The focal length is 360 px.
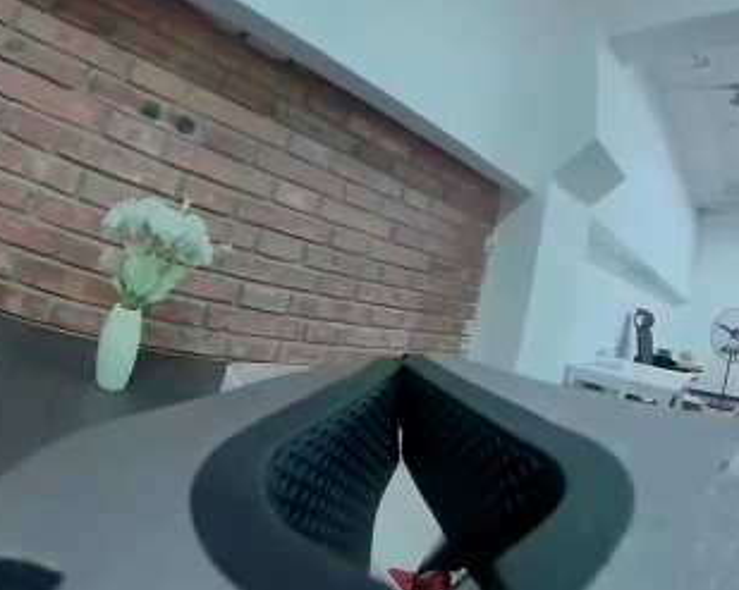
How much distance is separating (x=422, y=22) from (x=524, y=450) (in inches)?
38.56

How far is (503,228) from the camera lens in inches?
50.06

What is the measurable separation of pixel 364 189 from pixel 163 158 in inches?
19.36

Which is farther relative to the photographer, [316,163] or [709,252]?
[709,252]

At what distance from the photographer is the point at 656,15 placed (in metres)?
0.852

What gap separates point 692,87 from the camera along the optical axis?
201.5 centimetres

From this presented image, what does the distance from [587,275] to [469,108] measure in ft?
5.244

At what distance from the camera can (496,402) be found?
3.57 inches

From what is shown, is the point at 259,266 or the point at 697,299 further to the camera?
the point at 697,299

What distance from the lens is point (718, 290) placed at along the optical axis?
3807mm

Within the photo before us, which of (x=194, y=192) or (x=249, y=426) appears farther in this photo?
(x=194, y=192)

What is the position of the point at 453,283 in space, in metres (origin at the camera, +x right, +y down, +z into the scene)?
(0.277, -0.033, 1.208)

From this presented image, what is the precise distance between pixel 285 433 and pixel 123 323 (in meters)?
0.546

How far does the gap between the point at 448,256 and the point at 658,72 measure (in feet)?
9.071

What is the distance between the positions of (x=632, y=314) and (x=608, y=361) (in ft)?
3.290

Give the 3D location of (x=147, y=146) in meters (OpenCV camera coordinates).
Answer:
(-0.438, -0.257, 0.605)

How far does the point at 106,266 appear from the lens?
51.2 centimetres

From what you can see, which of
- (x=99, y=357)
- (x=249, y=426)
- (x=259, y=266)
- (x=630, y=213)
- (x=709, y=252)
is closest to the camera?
(x=249, y=426)

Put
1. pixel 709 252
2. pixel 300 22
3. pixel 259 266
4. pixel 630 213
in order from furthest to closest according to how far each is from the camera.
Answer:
pixel 709 252 > pixel 630 213 > pixel 259 266 > pixel 300 22

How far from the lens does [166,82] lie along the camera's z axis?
58.3cm

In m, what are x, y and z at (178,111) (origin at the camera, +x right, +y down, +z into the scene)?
(-0.393, -0.340, 0.615)

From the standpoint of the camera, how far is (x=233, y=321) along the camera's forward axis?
0.802m

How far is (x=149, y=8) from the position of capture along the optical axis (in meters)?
0.508
